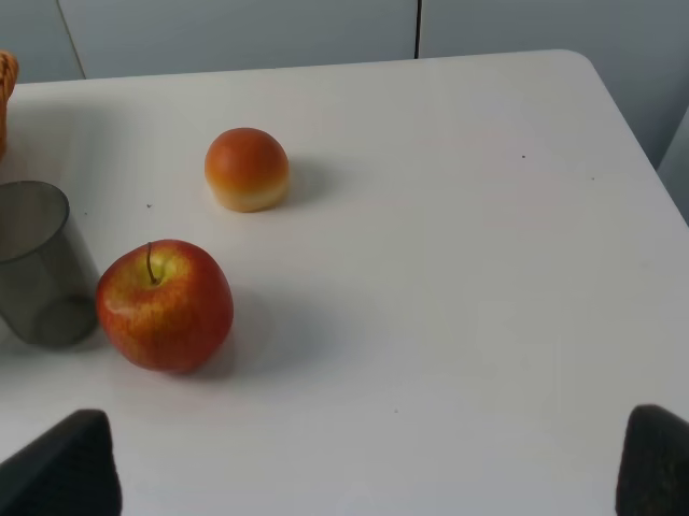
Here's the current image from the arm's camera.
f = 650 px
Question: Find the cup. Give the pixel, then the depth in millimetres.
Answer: x=39, y=280, 384 mm

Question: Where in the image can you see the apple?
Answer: x=165, y=306

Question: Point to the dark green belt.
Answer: I can't see the dark green belt here.

